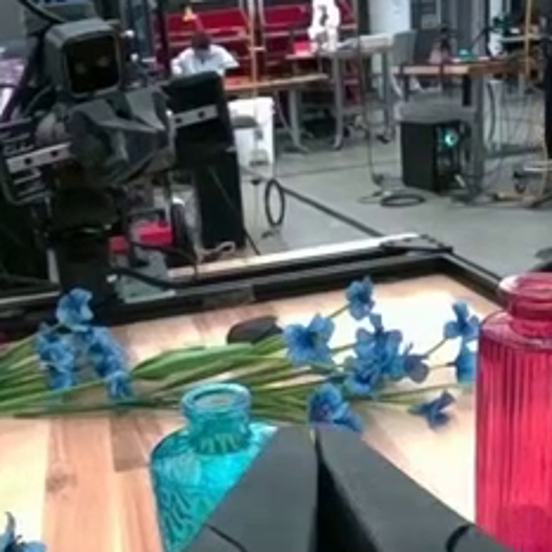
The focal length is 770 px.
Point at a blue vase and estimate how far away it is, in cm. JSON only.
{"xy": [207, 453], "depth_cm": 30.7}
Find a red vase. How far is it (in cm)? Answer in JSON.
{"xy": [538, 349], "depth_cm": 33.0}
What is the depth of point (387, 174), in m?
4.954
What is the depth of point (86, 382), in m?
0.582
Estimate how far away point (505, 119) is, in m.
5.035
